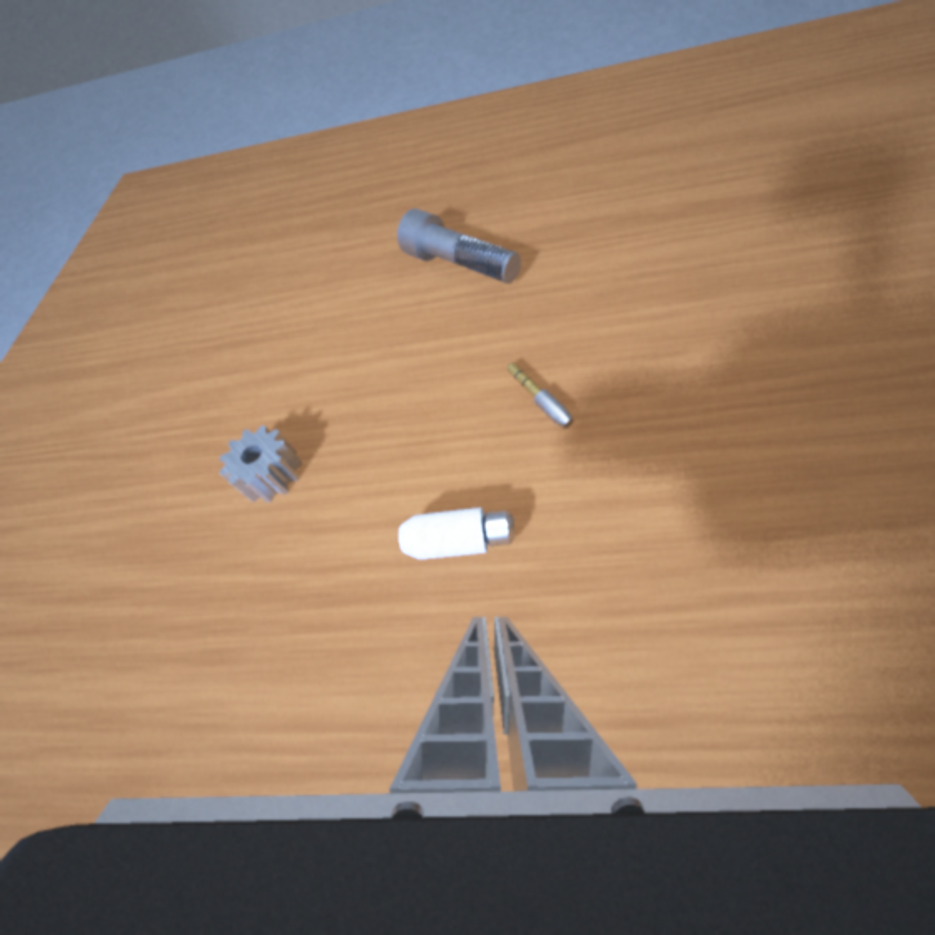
In the pointing direction, the distance still to close between the jaws and the plug seen at (541, 398) is 15.0 centimeters.
The remaining forward travel before the fingers are even with the plug seen at (456, 533) is 9.0 centimeters.
The bolt seen at (453, 246) lies roughly 27.5 centimeters from the fingertips.
